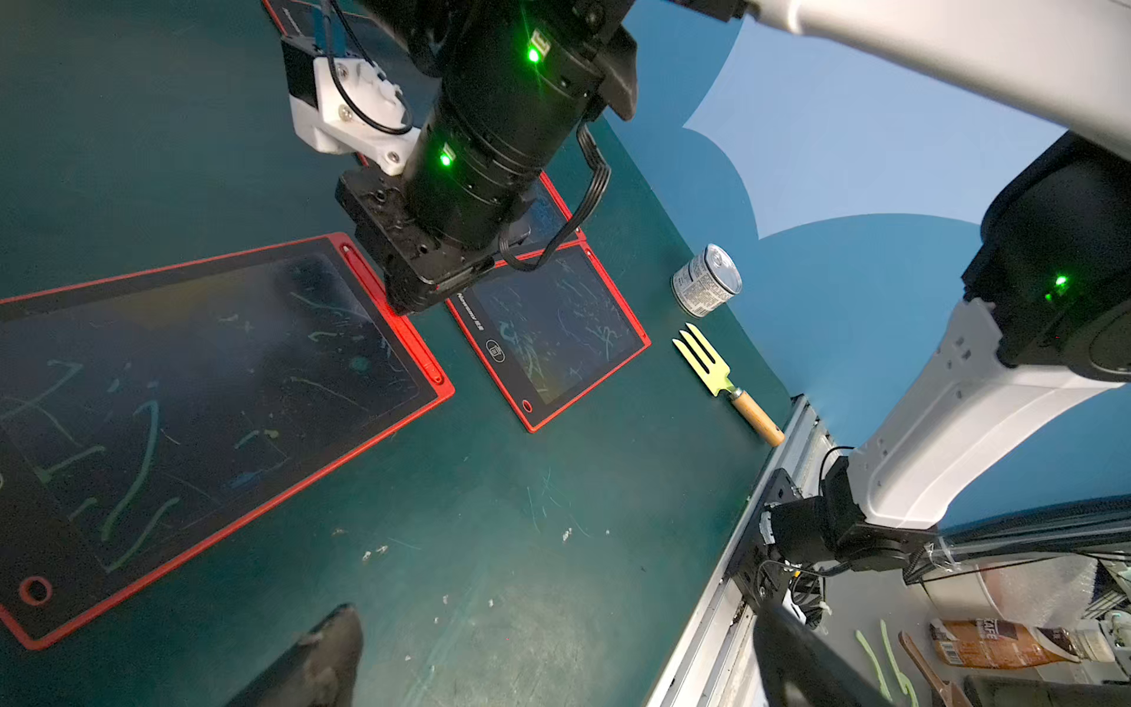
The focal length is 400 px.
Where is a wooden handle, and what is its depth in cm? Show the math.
Position in the image: (744, 403)
Opposite edges: (734, 392), (780, 444)
Apparent span = √((780 - 734)² + (444 - 392)²) = 69 px
True span ≈ 9.0 cm
Distance from the camera = focal length · true span / apparent span = 400 · 9.0 / 69 = 52.2 cm
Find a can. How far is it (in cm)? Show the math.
Position in the image: (708, 281)
Opposite edges: (679, 302), (733, 261)
Apparent span = √((733 - 679)² + (302 - 261)²) = 68 px
True span ≈ 8.8 cm
Distance from the camera = focal length · true span / apparent span = 400 · 8.8 / 68 = 51.8 cm
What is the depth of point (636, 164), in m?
0.646
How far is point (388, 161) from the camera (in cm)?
20.4
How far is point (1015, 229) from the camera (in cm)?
22.1
